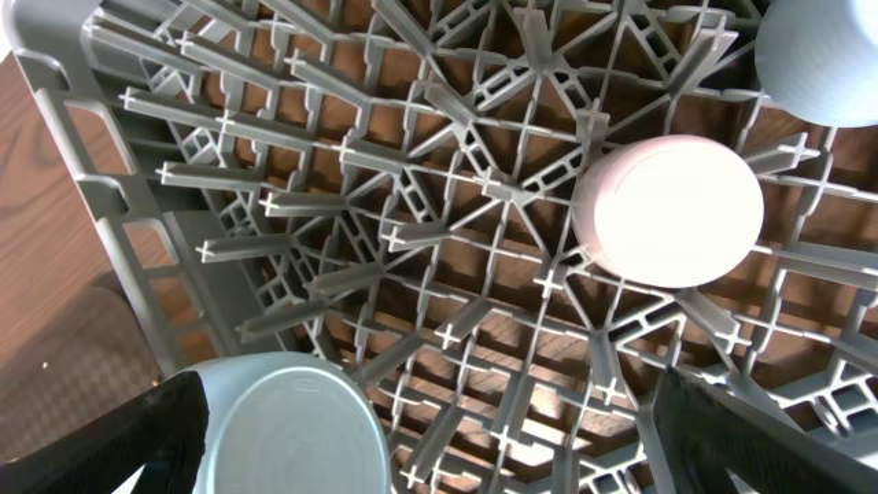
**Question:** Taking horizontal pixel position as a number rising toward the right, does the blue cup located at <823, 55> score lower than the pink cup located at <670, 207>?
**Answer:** no

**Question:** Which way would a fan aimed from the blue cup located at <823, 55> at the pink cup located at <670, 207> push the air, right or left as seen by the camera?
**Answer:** left

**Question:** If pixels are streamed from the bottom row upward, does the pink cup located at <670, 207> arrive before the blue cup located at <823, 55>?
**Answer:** yes

